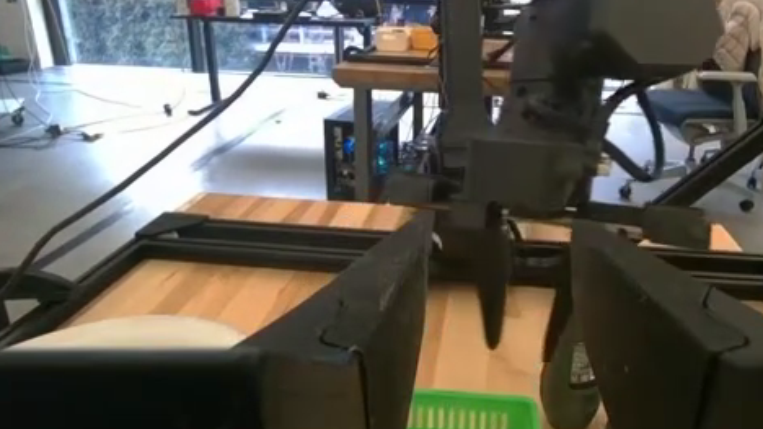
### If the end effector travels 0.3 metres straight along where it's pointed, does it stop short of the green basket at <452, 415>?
no

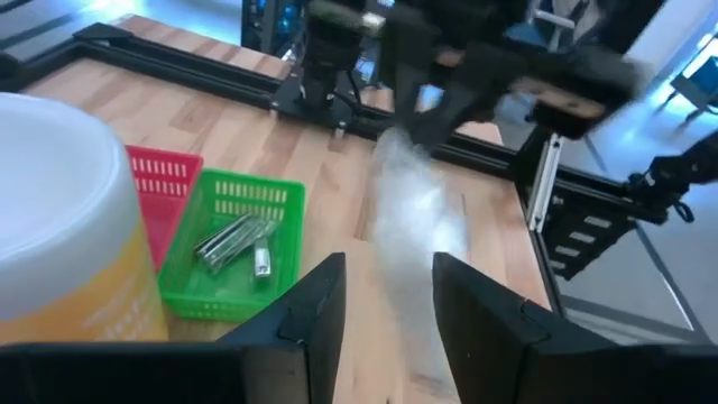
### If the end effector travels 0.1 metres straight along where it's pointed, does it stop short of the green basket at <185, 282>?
yes

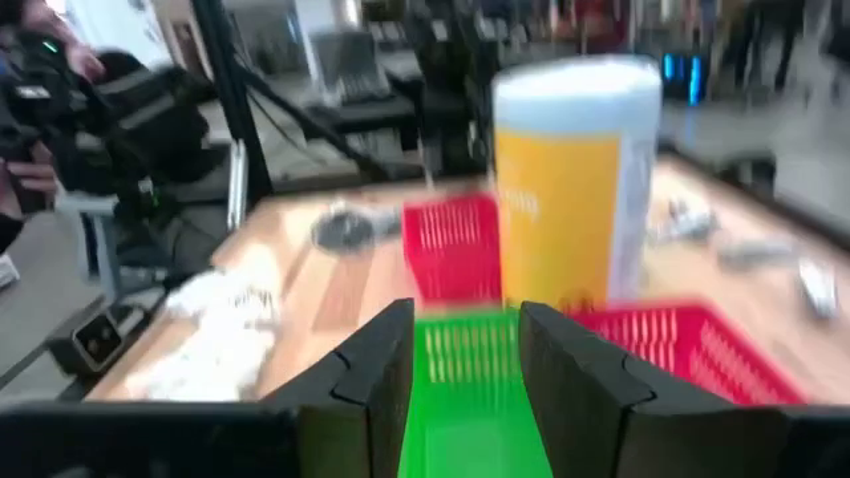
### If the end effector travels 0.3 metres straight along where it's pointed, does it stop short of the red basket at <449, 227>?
yes

